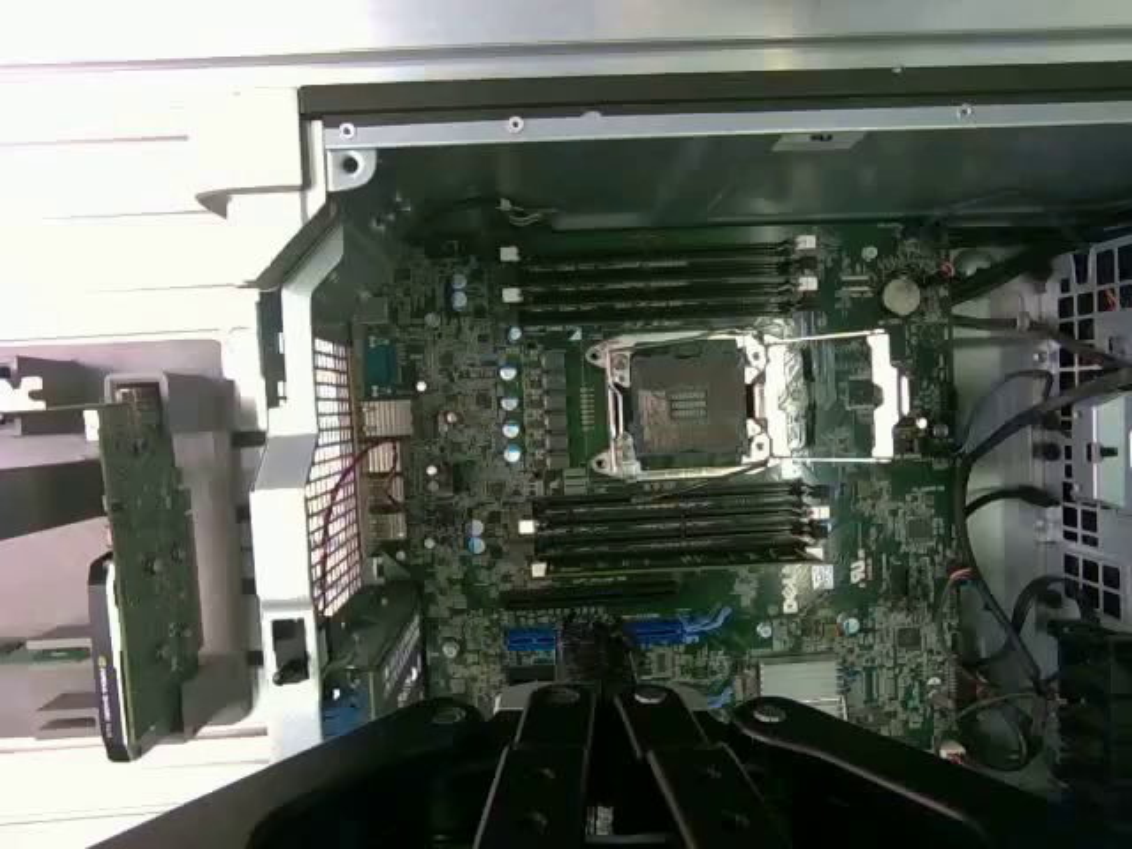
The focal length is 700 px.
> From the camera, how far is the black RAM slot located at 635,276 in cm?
36 cm
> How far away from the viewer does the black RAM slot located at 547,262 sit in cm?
35 cm
